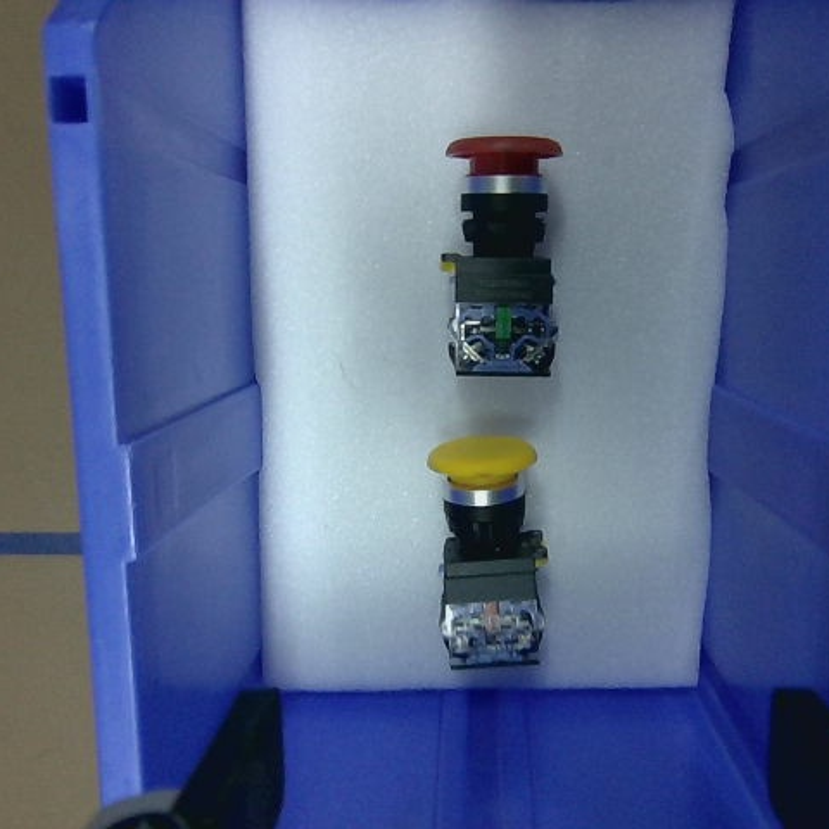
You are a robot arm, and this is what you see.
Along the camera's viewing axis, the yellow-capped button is 0.281m out.
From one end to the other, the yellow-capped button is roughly 0.038m.
